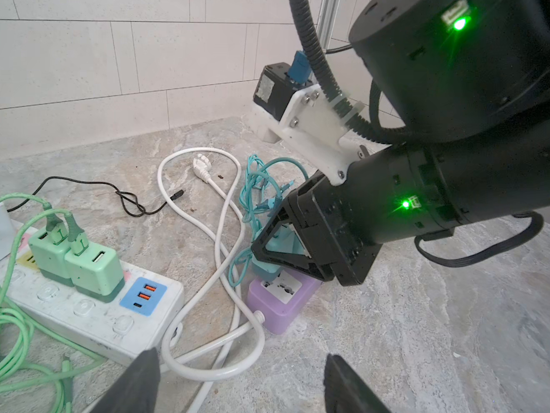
[request] Along the direction of approach, how far does the purple socket block seen at x=279, y=305 lie ahead of the tips?
[reply] Roughly 5.7 inches ahead of the tips.
[request] How far ahead, along the approach direction, is the white power strip seen at x=95, y=317 from the gripper fingers?
[reply] Approximately 4.8 inches.
[request] Does the end effector have to travel left to line up with the white power strip seen at x=95, y=317?
[reply] Yes.
